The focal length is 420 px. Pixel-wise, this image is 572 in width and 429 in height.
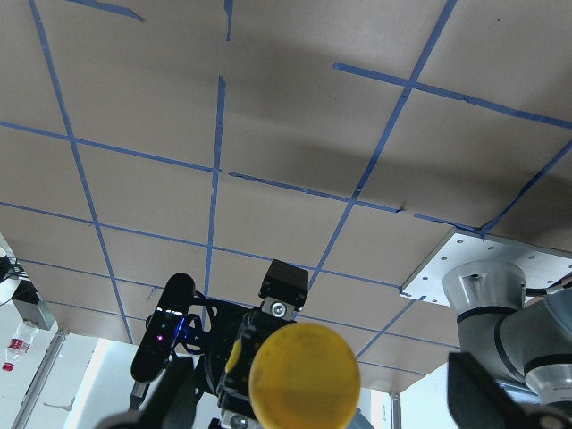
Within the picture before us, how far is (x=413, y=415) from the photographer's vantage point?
1.471m

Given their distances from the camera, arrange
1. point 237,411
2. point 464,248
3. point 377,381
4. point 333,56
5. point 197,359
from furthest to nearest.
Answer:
point 377,381 → point 464,248 → point 333,56 → point 197,359 → point 237,411

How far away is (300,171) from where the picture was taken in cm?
68.0

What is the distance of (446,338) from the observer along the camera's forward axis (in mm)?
1108

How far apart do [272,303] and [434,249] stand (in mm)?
642

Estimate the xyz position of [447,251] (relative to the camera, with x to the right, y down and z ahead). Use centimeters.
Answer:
(30.2, 7.0, 78.9)

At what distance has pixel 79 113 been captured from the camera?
640mm

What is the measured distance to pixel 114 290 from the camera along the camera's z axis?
1120 millimetres

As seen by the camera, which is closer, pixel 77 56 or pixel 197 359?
pixel 197 359

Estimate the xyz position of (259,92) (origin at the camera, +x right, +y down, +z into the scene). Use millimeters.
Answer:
(-39, -168, 571)

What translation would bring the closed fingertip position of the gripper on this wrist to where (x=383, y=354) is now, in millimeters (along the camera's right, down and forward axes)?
(274, 360, 1080)

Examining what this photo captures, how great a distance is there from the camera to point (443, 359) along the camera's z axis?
1216 millimetres

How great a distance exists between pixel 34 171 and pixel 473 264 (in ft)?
2.766

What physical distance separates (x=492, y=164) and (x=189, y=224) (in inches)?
21.95

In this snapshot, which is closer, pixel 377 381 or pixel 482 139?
pixel 482 139

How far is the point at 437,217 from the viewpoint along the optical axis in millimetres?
731

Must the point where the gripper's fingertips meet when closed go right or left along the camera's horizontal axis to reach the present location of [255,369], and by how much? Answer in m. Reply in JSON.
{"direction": "left", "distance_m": 0.023}

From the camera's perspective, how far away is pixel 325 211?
29.66 inches

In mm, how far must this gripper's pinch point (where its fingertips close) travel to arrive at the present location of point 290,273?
112

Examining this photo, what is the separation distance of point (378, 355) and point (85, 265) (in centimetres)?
85.8

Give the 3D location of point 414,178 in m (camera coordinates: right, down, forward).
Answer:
(0.201, -0.058, 0.663)

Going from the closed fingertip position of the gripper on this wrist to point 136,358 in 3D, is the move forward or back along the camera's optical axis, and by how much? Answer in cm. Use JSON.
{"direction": "forward", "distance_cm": 14.4}

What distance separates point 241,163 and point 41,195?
0.434 m

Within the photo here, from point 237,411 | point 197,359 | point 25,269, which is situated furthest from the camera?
point 25,269

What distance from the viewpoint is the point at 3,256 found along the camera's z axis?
113.0 cm

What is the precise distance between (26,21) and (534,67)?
634mm

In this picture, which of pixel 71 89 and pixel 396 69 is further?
pixel 71 89
